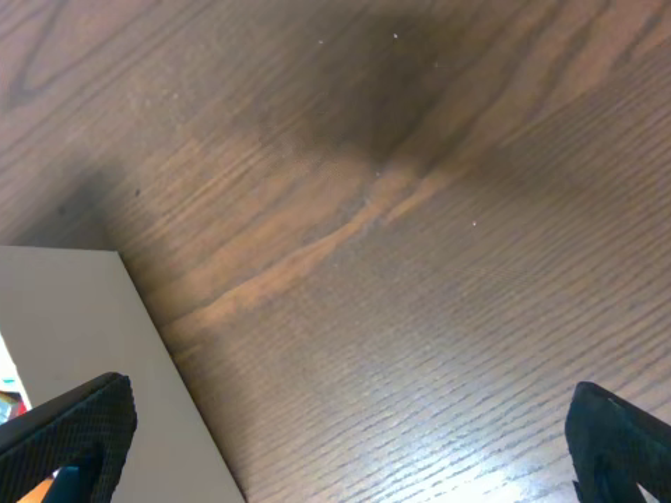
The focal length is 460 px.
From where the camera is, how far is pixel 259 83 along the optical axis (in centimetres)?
28.6

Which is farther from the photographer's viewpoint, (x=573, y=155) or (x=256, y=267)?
(x=256, y=267)

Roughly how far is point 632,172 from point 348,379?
7.26 inches

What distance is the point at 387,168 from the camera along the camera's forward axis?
259mm

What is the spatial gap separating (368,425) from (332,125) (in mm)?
175

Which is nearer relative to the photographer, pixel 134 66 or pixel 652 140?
pixel 652 140

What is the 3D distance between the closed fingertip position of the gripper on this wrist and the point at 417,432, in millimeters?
171

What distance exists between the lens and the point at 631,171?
223 millimetres

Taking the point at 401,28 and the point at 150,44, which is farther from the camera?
the point at 150,44

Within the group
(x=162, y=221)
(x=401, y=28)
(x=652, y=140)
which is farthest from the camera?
(x=162, y=221)

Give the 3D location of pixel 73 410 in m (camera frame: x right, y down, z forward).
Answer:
(-0.047, 0.028, 0.081)

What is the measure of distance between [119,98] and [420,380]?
0.274 meters

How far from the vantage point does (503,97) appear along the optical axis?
0.243m

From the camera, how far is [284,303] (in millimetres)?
273

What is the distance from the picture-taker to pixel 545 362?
230mm

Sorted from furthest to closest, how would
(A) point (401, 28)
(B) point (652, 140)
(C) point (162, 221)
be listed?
(C) point (162, 221) > (A) point (401, 28) > (B) point (652, 140)

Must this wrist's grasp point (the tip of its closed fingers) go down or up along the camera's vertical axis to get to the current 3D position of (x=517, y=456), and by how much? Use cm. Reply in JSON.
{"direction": "down", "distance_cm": 7.1}

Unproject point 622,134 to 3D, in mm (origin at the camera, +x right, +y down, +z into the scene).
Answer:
(145, -59, 225)

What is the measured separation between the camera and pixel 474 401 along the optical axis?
0.239 meters

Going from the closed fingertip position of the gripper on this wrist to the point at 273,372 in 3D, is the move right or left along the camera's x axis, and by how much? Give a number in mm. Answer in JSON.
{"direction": "left", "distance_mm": 39}

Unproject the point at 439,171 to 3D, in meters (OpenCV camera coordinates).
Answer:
(0.058, -0.045, 0.251)

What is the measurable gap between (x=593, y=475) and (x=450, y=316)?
0.163m

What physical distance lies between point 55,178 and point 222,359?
0.610 ft

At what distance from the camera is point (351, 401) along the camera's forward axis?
0.259 m

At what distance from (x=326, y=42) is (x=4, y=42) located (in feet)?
0.868

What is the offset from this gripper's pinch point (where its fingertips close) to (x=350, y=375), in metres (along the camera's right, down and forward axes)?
(0.007, 0.036, 0.165)

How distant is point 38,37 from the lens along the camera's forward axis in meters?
0.342
